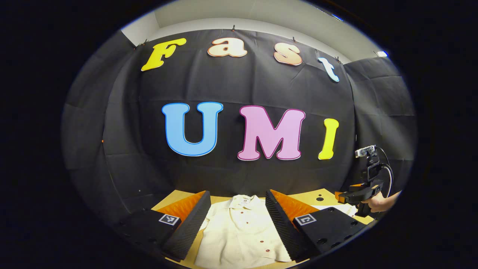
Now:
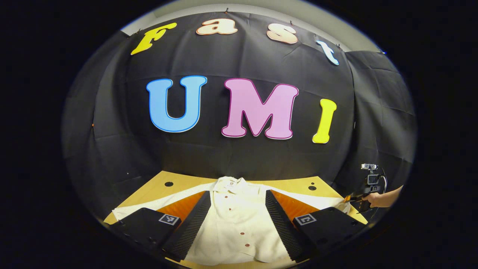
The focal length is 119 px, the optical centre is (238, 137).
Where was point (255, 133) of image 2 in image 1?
[268, 156]
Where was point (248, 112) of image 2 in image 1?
[262, 137]
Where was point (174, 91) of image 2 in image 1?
[191, 117]
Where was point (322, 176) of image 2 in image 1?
[328, 187]
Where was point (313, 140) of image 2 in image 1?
[319, 157]
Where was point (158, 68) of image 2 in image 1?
[174, 90]
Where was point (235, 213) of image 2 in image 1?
[252, 225]
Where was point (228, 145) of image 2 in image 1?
[243, 167]
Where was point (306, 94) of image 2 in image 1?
[312, 116]
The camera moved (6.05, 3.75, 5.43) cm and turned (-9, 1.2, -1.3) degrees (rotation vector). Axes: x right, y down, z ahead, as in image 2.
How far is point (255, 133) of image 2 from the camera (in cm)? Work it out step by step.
Same point in image 1: (268, 156)
Lens distortion: small
With the camera's turn undone = (268, 156) rotated by (9, -1.2, 1.3) degrees = (265, 138)
Shift in x = 265 - 255 = 10 px
Pixels from centre = 265 - 238 = 27 px
Depth = (focal length * move right - pixels from centre * move ahead) / shift = (119 * 6.05 - 27 * 5.43) / 10 = (719.95 - 146.61) / 10 = 573.34 / 10 = 57.3 cm
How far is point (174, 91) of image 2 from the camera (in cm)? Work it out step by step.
Same point in image 1: (191, 117)
Lens distortion: too large to triangulate
Estimated depth: about 47.3 cm
